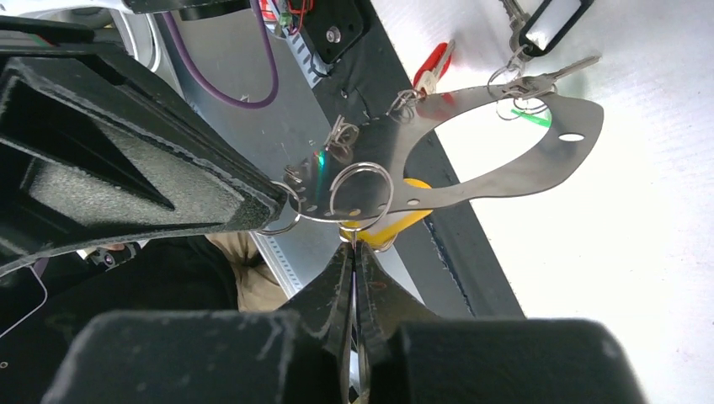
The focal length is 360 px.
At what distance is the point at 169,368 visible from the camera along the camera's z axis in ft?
0.099

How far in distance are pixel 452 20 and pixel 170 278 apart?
0.906 meters

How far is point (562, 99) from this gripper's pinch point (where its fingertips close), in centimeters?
16.5

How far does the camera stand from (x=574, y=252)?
0.268 metres

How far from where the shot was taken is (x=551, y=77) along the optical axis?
21.3 cm

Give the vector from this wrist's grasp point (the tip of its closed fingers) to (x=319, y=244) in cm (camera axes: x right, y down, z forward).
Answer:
(-5.8, 4.2, 40.9)

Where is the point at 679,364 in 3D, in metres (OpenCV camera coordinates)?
(0.224, 0.111, 0.251)

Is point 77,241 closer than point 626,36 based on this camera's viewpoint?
Yes

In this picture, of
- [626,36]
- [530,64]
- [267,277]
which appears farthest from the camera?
[267,277]

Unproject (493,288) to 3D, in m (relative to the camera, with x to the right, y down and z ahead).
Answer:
(0.129, 0.079, 0.343)

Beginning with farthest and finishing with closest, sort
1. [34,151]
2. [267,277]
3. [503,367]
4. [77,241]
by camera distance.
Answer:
1. [267,277]
2. [77,241]
3. [34,151]
4. [503,367]

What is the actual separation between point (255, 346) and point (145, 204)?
0.118 m

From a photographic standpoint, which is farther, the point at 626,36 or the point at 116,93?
the point at 626,36

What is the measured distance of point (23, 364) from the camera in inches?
29.77

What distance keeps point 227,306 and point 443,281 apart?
704mm

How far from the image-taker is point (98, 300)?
0.848 meters

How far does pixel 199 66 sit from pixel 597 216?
55.4cm

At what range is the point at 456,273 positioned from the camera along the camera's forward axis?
1.220ft

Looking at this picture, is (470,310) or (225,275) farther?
(225,275)

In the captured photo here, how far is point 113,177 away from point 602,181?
0.263m

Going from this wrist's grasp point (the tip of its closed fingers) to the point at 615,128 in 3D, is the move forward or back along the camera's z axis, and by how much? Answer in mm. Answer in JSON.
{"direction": "forward", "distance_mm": 62}

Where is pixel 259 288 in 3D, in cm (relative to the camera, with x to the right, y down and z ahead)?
(-24.5, 20.7, 90.6)

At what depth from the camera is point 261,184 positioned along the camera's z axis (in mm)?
127

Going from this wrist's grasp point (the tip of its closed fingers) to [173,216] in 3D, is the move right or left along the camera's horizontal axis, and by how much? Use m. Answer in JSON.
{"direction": "left", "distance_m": 0.065}

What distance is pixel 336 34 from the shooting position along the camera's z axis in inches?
12.58

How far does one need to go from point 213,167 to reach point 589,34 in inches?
8.25

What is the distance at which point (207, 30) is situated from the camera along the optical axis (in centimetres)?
48.7
